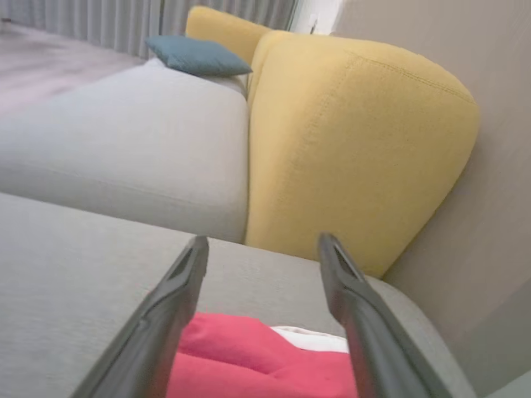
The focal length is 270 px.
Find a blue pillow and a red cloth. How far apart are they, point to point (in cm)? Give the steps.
Blue pillow: pixel (198, 57), depth ≈ 140.6 cm
Red cloth: pixel (220, 352), depth ≈ 18.6 cm
Gap across the image ≈ 98.4 cm
Depth gap = 140.6 - 18.6 = 122.0 cm
Distance = √(gap across the image² + depth gap²) = √(98.4² + 122.0²) = 156.7 cm
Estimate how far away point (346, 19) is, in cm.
130.1
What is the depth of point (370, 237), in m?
0.506
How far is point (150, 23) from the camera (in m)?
2.958
